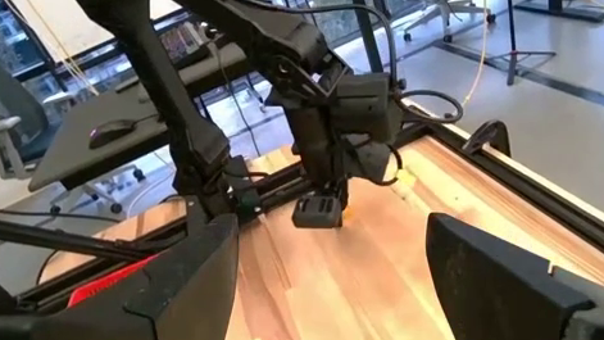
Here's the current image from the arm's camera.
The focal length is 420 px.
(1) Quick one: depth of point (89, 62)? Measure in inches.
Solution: Around 112.7 inches.
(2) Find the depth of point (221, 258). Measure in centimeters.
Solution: Around 8.6 centimeters.
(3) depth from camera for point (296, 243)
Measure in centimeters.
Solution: Around 59.8 centimeters.
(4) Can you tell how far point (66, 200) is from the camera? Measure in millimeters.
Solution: Around 2996 millimeters.
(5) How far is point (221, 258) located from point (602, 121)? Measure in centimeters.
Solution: Around 227.9 centimeters.
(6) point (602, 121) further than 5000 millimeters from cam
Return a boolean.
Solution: False
